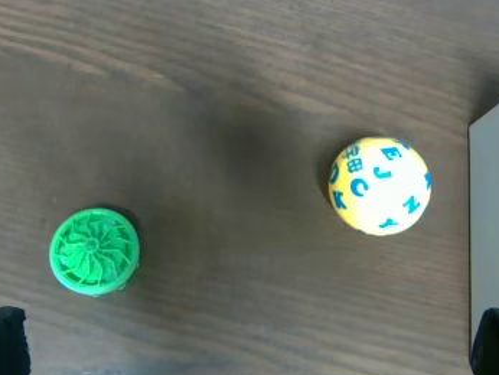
(1) Is the left half of the image free of the yellow ball?
Solution: Yes
(2) Which side edge, left or right, would the yellow ball leave the frame through if it took the shortest horizontal path out?
Solution: Right
